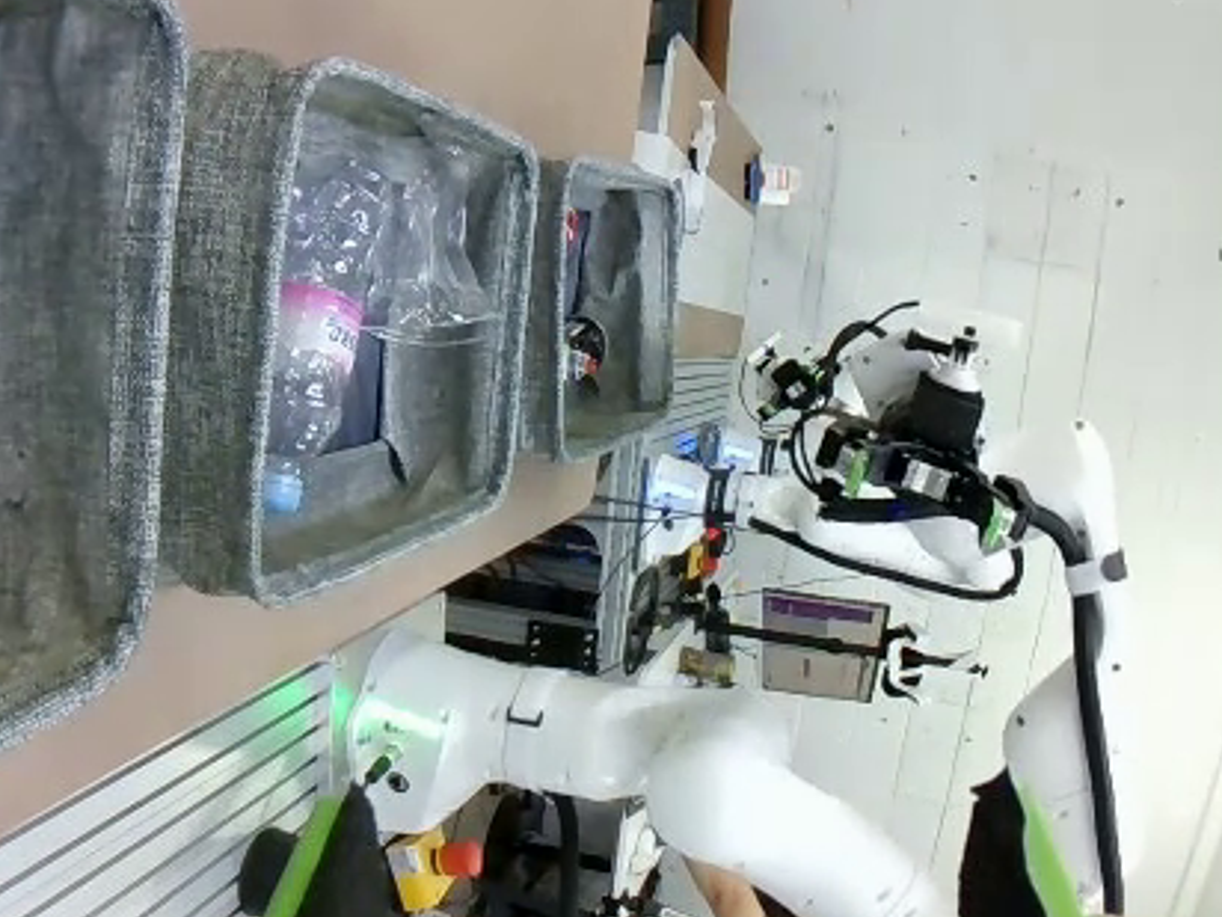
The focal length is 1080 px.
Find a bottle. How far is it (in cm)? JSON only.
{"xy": [336, 221], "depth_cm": 48.1}
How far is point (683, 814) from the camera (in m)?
0.861
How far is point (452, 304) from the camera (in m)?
0.574
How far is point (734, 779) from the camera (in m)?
0.856
